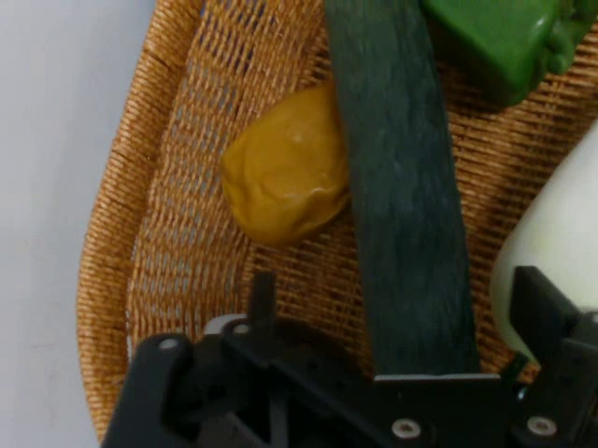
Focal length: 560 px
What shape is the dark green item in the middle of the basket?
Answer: Long and straight
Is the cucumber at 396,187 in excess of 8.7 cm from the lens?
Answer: yes
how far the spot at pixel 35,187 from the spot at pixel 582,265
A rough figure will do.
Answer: 29 cm
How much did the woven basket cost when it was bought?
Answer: The photo can't show what the basket cost, so I can't tell.
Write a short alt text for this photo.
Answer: A robot gripper reaches over a woven basket holding green, yellow and white produce.
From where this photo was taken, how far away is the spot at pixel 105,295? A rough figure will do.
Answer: 25 cm
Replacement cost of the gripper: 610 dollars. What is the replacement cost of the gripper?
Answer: The gripper's replacement cost is 610 dollars.
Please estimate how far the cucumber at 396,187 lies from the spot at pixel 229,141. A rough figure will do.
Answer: 12 cm
